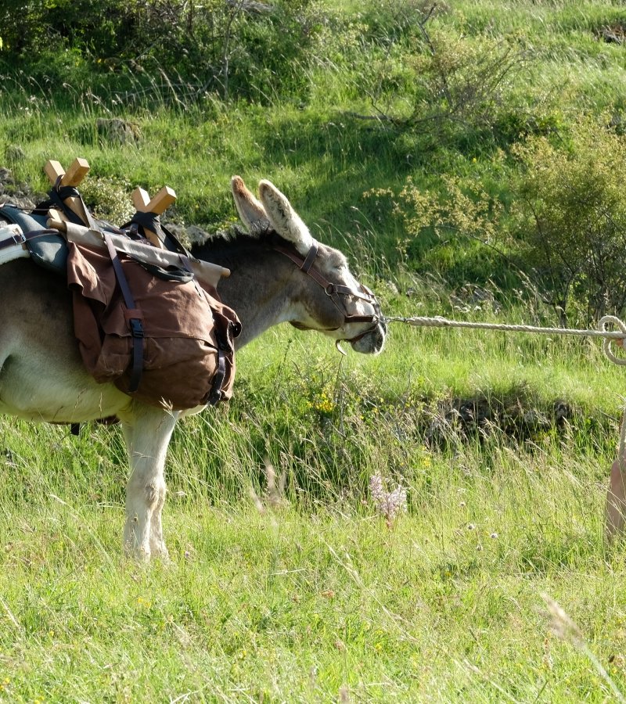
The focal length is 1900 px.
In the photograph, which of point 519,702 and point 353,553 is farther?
point 353,553

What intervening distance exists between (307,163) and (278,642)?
1937 centimetres

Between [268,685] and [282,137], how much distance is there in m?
21.4

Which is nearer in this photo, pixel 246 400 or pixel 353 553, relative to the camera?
pixel 353 553

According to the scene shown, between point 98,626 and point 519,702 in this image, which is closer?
point 519,702

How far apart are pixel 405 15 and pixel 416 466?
844 inches

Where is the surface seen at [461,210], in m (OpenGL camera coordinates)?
(1.84, 1.75, -23.47)

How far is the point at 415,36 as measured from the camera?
3344 cm

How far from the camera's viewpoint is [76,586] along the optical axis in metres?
8.98

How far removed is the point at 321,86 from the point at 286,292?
63.0ft

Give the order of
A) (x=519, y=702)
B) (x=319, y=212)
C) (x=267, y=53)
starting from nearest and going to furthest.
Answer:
(x=519, y=702) < (x=319, y=212) < (x=267, y=53)

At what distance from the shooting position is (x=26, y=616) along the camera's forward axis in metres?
8.34

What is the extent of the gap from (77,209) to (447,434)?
250 inches

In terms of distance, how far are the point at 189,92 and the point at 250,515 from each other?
709 inches

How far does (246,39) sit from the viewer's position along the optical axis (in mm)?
31219

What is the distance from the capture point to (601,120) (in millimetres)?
25703

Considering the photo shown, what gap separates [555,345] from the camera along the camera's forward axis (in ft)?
64.8

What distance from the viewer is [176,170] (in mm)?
25250

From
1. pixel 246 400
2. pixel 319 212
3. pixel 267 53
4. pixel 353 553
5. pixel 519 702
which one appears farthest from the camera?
pixel 267 53

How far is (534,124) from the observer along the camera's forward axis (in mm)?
28547

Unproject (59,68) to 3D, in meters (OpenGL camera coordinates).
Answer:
(-3.95, 4.43, -29.59)

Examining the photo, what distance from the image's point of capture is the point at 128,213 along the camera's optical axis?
20.3m

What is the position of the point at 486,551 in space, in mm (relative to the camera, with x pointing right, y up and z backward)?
(941, -1085, -10289)
